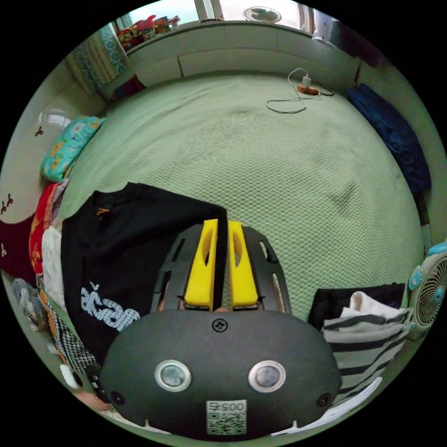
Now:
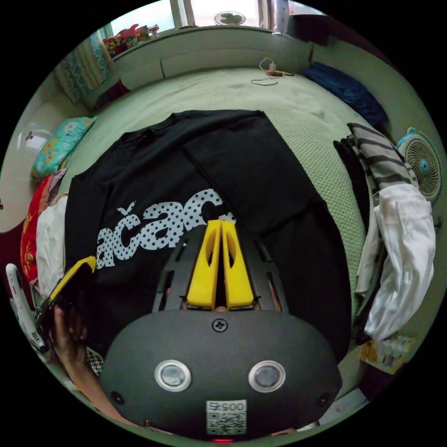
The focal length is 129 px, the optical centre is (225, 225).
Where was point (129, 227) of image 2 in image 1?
[97, 303]
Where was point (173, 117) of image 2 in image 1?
[128, 190]
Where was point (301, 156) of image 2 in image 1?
hidden
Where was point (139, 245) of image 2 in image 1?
[103, 318]
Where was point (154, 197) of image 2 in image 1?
[107, 293]
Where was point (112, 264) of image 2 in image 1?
[91, 315]
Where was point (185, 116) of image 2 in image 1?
[135, 195]
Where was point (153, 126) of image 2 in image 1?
[113, 196]
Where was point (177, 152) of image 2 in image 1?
[119, 258]
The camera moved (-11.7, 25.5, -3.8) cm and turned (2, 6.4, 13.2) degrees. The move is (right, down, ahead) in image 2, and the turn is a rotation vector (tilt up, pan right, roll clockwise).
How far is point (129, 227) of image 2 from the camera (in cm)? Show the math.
Same point in image 1: (97, 303)
Lens distortion: too large to triangulate
Depth by eye ≈ 17.8 cm
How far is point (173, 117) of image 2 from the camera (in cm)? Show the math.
Same point in image 1: (128, 190)
Lens distortion: too large to triangulate
Depth by eye ≈ 24.4 cm
